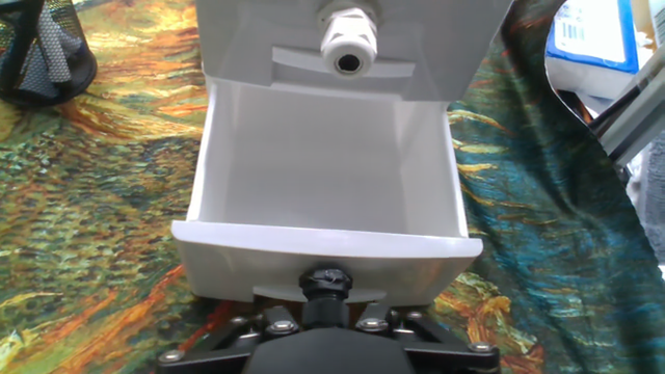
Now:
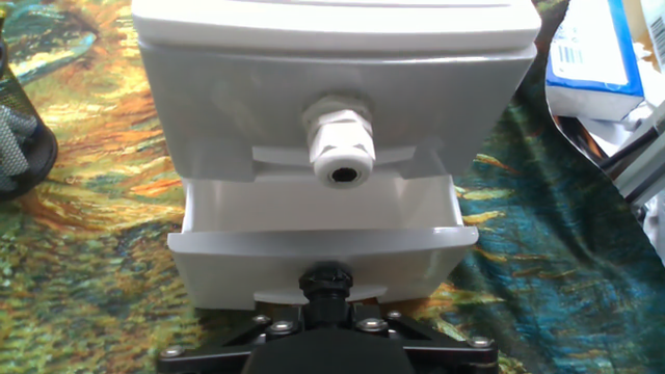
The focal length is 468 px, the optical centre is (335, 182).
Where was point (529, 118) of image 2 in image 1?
[529, 89]
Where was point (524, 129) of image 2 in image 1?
[524, 98]
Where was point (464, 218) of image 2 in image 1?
[459, 167]
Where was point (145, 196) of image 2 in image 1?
[172, 116]
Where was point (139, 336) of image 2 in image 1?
[156, 225]
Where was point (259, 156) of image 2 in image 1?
[278, 57]
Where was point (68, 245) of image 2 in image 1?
[99, 147]
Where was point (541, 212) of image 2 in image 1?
[532, 169]
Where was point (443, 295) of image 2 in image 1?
hidden
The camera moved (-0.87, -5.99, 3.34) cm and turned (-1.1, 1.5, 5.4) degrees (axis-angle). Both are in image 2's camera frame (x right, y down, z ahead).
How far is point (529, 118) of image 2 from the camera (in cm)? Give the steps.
Match in image 1: (529, 89)
Lens distortion: small
Without the rotation = (529, 89) rotated by (1.1, -1.5, -5.4) degrees = (506, 63)
Disparity in y = 63 − 118 = -55 px
Pixels from centre = 63 − 182 = -119 px
Depth = (focal length × move down − pixels from centre × move ahead) ÷ disparity = (468 × (-5.99) − (-119) × 3.34) ÷ (-55) = (-2803.32 − (-397.46)) ÷ (-55) = -2405.86 ÷ (-55) = 43.7 cm
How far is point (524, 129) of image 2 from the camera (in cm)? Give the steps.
Match in image 1: (524, 98)
Lens distortion: small
Without the rotation = (524, 98) rotated by (1.1, -1.5, -5.4) degrees = (502, 73)
Disparity in y = 73 − 129 = -56 px
Pixels from centre = 73 − 182 = -109 px
Depth = (focal length × move down − pixels from centre × move ahead) ÷ disparity = (468 × (-5.99) − (-109) × 3.34) ÷ (-56) = (-2803.32 − (-364.06)) ÷ (-56) = -2439.26 ÷ (-56) = 43.6 cm
